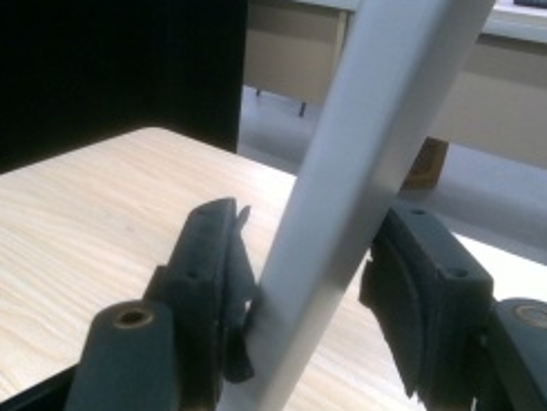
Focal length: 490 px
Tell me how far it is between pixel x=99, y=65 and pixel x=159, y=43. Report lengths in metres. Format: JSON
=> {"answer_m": 0.18}
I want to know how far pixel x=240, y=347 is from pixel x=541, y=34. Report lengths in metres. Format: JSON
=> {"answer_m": 1.53}
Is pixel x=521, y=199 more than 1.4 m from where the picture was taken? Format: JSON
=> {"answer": true}
